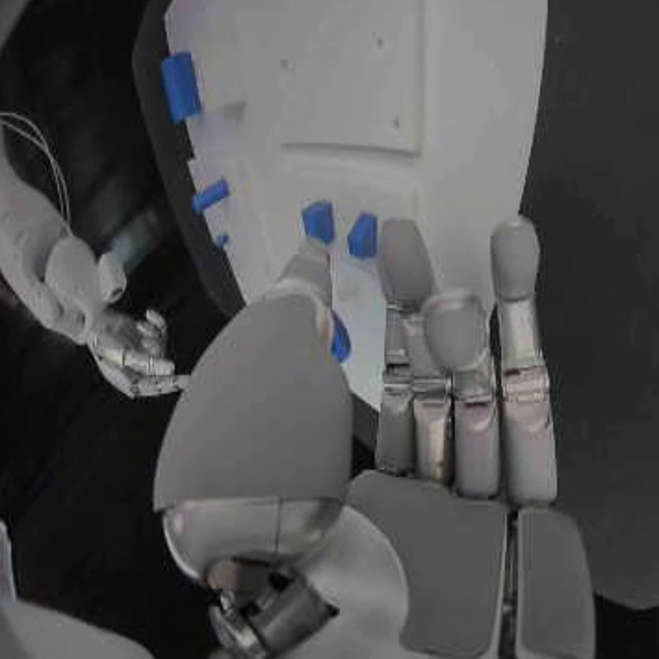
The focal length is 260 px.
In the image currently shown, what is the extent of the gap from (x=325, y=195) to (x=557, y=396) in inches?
7.67

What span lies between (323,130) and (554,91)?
0.412 feet

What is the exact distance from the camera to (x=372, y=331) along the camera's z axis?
8.62 inches

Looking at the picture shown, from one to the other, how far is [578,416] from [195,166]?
1.432 ft

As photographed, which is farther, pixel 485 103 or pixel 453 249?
pixel 453 249

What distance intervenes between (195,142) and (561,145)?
14.14 inches

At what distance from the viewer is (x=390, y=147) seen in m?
0.118

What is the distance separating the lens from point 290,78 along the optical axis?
134mm

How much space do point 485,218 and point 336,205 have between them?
93mm

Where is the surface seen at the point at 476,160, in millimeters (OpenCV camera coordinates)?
(67, -65, 96)

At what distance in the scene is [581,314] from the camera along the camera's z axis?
3.59 inches

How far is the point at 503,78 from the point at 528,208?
2.02 inches

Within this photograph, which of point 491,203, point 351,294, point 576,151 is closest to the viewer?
point 576,151

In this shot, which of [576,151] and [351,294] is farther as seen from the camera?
[351,294]

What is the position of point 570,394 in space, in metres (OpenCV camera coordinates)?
(0.156, 0.035, 0.115)

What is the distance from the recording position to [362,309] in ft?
0.698

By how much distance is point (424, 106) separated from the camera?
10.0 centimetres

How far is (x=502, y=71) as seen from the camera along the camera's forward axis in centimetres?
6.7

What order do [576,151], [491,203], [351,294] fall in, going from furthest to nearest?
[351,294] > [491,203] > [576,151]

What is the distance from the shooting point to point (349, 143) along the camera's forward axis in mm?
133

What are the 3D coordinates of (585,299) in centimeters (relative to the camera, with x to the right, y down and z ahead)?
(13.0, -1.3, 8.7)

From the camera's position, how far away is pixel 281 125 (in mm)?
160

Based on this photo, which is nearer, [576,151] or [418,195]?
[576,151]
